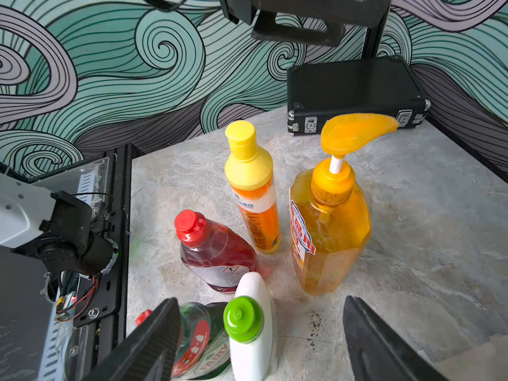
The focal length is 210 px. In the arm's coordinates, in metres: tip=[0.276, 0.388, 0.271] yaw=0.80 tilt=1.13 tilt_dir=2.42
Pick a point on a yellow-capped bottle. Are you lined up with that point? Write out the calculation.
Yellow-capped bottle: at (248, 168)
Going straight down, the gripper lands at: (271, 338)
Error right in the image ≈ -0.017 m
Error up in the image ≈ 0.129 m
Image right, in the arm's axes = (cos(yaw), sin(yaw)) = (cos(0.80), sin(0.80)) = (0.697, 0.717)
Image up, in the arm's axes = (-sin(yaw), cos(yaw)) = (-0.717, 0.697)
Move = error right * image right + error up * image up = -0.017 * (0.697, 0.717) + 0.129 * (-0.717, 0.697) = (-0.104, 0.078) m
Goal = tip + move = (0.276, 0.388) + (-0.104, 0.078) = (0.172, 0.466) m
Length of the move = sqrt((-0.104)^2 + 0.078^2) = 0.130 m
Lined up (within 0.02 m)? 0.130 >= 0.02, so no
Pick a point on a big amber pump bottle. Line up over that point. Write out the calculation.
Big amber pump bottle: at (328, 207)
Going straight down, the gripper lands at: (271, 338)
Error right in the image ≈ 0.054 m
Error up in the image ≈ 0.083 m
Image right, in the arm's axes = (cos(yaw), sin(yaw)) = (cos(0.80), sin(0.80)) = (0.697, 0.717)
Image up, in the arm's axes = (-sin(yaw), cos(yaw)) = (-0.717, 0.697)
Move = error right * image right + error up * image up = 0.054 * (0.697, 0.717) + 0.083 * (-0.717, 0.697) = (-0.022, 0.097) m
Goal = tip + move = (0.276, 0.388) + (-0.022, 0.097) = (0.254, 0.485) m
Length of the move = sqrt((-0.022)^2 + 0.097^2) = 0.099 m
Already lined up (within 0.02 m)? 0.099 >= 0.02, so no
